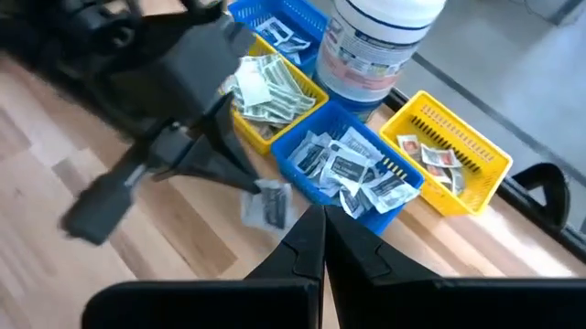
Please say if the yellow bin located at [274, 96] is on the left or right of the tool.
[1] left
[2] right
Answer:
1
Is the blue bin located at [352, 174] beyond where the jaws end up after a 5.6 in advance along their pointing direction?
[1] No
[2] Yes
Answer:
2
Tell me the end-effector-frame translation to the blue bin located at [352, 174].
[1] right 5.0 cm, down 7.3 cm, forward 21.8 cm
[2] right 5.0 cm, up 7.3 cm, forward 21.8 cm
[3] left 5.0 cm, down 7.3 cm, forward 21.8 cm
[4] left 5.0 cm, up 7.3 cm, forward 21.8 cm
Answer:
1
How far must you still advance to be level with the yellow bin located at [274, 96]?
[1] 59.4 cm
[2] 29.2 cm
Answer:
2
